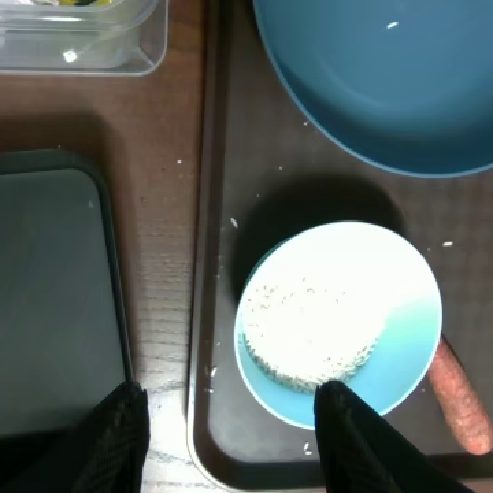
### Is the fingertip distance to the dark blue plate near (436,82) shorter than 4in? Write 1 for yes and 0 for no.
0

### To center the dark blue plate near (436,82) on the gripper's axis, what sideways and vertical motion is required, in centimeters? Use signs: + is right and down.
[12.9, -4.3]

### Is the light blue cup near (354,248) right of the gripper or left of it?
right

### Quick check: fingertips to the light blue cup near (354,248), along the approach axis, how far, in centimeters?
16.7

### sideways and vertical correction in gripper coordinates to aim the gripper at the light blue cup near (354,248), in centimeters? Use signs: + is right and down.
[7.5, 4.5]

